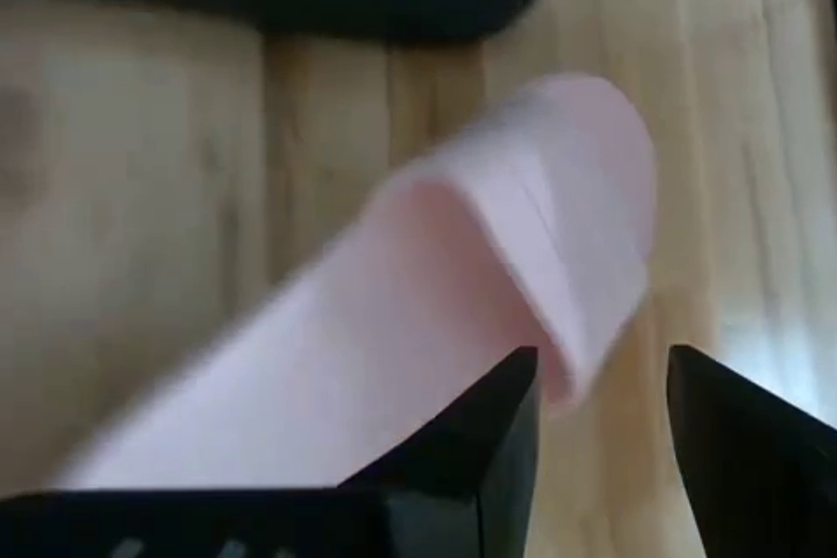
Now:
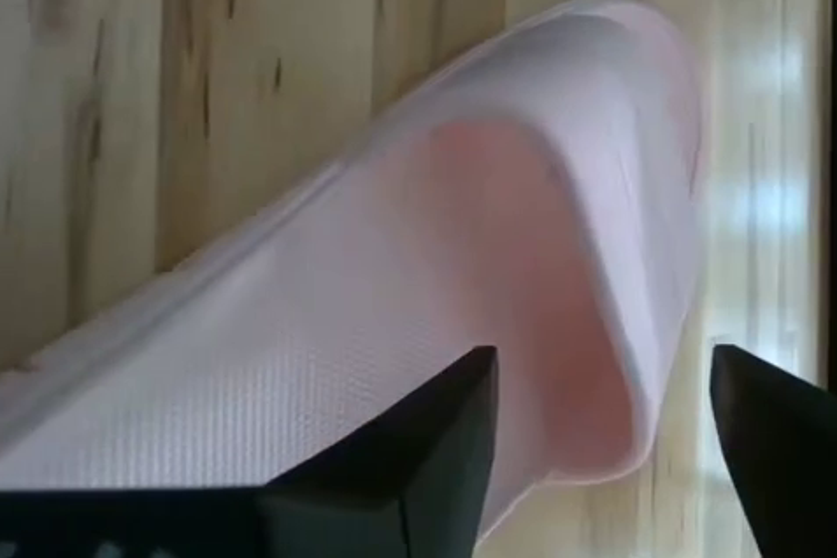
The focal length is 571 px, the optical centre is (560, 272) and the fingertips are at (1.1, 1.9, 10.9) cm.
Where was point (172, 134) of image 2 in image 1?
[272, 214]
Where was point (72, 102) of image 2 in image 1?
[220, 206]
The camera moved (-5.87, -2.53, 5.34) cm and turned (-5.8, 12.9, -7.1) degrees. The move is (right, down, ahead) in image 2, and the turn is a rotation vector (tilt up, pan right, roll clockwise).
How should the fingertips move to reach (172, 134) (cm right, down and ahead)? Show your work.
In image 1: (272, 214)
Lens distortion: small
Corrected for the turn = (272, 214) rotated by (5.8, -12.9, 7.1) degrees = (94, 90)
Parallax in x = 94 − 172 = -78 px
Pixels from centre = 94 − 560 = -466 px
Depth = (focal length × move right − pixels from centre × move ahead) ÷ parallax = (571 × (-5.87) − (-466) × 5.34) ÷ (-78) = (-3351.77 − (-2488.44)) ÷ (-78) = -863.33 ÷ (-78) = 11.1 cm
Right of the camera = (x − centre x) × depth ÷ focal length = (172 − 560) × 11.1 ÷ 571 = -7.5 cm
Down from the camera = (y − centre y) × depth ÷ focal length = (134 − 272) × 11.1 ÷ 571 = -2.7 cm
Offset = (right, down, depth) − fingertips = (-7.5, -2.7, 11.1) − (1.1, 1.9, 10.9) = (-8.6, -4.6, 0.2) cm
Between the fingers? no
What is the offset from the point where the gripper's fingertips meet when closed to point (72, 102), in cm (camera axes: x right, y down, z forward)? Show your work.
In image 1: (220, 206)
Lens distortion: small
Corrected for the turn = (220, 206) rotated by (5.8, -12.9, 7.1) degrees = (22, 68)
Parallax in x = 22 − 72 = -50 px
Pixels from centre = 22 − 560 = -538 px
Depth = (focal length × move right − pixels from centre × move ahead) ÷ parallax = (571 × (-5.87) − (-538) × 5.34) ÷ (-50) = (-3351.77 − (-2872.92)) ÷ (-50) = -478.85 ÷ (-50) = 9.6 cm
Right of the camera = (x − centre x) × depth ÷ focal length = (72 − 560) × 9.6 ÷ 571 = -8.2 cm
Down from the camera = (y − centre y) × depth ÷ focal length = (102 − 272) × 9.6 ÷ 571 = -2.9 cm
Offset = (right, down, depth) − fingertips = (-8.2, -2.9, 9.6) − (1.1, 1.9, 10.9) = (-9.3, -4.8, -1.3) cm
Between the fingers? no
